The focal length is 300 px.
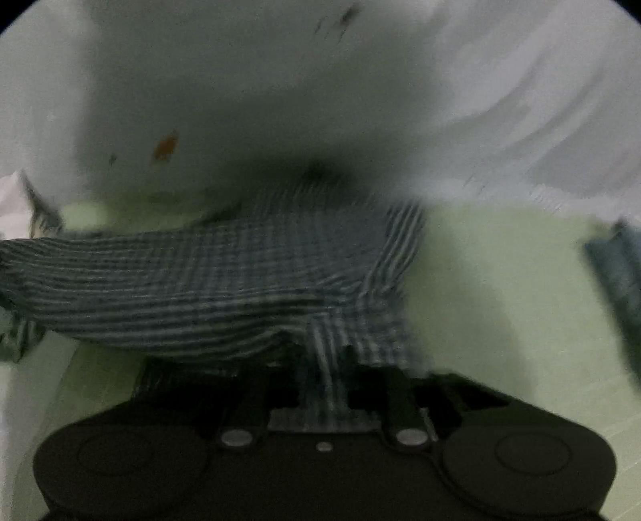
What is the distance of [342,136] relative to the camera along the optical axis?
0.338m

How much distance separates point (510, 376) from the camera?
208 millimetres

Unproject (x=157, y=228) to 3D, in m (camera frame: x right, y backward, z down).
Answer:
(-0.271, -0.425, -0.082)

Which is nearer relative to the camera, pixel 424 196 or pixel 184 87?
pixel 184 87

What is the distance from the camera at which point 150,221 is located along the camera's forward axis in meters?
0.440

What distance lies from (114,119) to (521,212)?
600 millimetres

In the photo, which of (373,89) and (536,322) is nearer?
(536,322)

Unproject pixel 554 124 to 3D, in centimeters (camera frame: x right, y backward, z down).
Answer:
(31.2, -27.9, -21.2)

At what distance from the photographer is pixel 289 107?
303mm

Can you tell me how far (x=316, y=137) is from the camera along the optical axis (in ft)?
1.116

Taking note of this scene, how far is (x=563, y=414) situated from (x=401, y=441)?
232 mm

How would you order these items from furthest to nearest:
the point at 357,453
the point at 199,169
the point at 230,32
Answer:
the point at 199,169 → the point at 230,32 → the point at 357,453

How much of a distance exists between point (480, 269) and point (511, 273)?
0.128 feet

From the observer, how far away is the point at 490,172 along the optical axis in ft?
1.210

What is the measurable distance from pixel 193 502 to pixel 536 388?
261 millimetres

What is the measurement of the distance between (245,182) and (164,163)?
0.129m

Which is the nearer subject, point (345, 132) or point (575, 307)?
point (575, 307)

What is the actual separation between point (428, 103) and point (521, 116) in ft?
0.437

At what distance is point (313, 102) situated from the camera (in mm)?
298

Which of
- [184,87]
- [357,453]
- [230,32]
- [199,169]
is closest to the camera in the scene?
[357,453]

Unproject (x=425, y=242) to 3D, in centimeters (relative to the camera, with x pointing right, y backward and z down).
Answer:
(11.6, -33.5, -4.3)

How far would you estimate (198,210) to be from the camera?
0.443 meters

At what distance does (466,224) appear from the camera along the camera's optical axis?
13.99 inches
